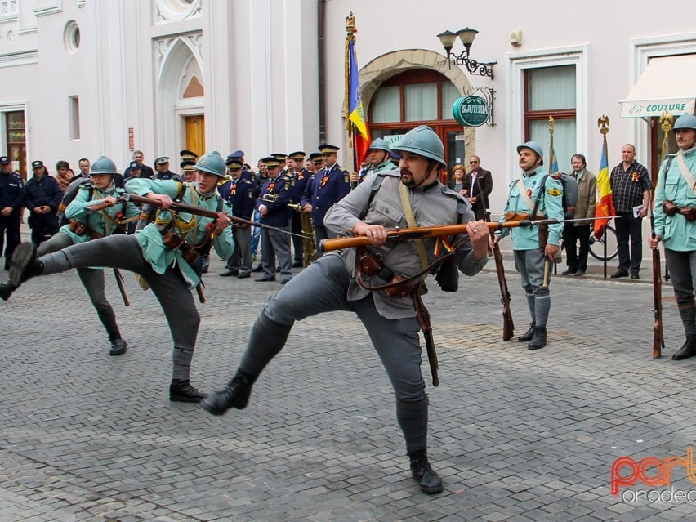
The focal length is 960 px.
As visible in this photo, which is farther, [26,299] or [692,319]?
[26,299]

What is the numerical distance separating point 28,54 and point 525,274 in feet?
81.3

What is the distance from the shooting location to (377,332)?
5159 mm

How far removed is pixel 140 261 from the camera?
6925 mm

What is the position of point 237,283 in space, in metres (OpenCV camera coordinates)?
(-1.68, 0.35, 14.55)

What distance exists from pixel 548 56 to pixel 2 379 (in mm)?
12210

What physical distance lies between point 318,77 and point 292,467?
1682cm

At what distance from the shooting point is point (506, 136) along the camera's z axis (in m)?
18.0

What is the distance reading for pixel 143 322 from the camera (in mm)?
10696

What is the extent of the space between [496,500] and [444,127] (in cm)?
1508

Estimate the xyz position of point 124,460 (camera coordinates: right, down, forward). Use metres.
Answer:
(-1.31, 1.17, 5.61)

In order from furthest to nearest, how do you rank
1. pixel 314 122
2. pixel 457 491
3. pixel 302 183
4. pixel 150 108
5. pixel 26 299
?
1. pixel 150 108
2. pixel 314 122
3. pixel 302 183
4. pixel 26 299
5. pixel 457 491

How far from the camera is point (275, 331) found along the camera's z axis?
5.28 m

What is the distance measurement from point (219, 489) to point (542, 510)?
66.4 inches

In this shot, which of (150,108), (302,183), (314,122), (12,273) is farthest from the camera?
(150,108)

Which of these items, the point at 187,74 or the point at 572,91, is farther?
the point at 187,74

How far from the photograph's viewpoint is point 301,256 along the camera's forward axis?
654 inches

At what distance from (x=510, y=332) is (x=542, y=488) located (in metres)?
4.19

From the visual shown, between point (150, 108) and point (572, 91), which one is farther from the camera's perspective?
point (150, 108)

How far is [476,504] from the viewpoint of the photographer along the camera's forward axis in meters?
4.85

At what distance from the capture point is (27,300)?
1283cm

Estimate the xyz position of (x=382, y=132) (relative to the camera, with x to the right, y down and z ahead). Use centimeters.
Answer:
(76, -280, 2085)

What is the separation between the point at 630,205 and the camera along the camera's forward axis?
1415cm
